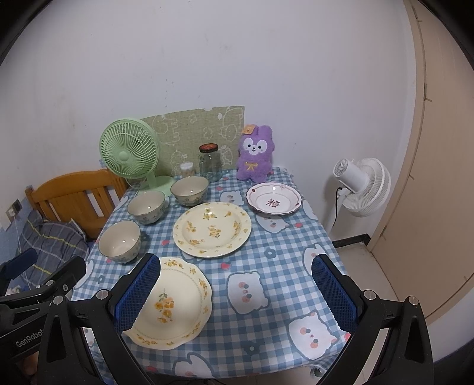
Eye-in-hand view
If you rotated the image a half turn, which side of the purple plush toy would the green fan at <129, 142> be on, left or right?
Right
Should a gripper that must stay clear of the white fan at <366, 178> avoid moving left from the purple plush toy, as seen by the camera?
No
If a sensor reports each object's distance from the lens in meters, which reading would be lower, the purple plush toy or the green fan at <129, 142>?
The green fan
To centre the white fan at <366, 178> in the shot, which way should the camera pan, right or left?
Right
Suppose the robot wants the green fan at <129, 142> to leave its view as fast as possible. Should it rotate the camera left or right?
Right
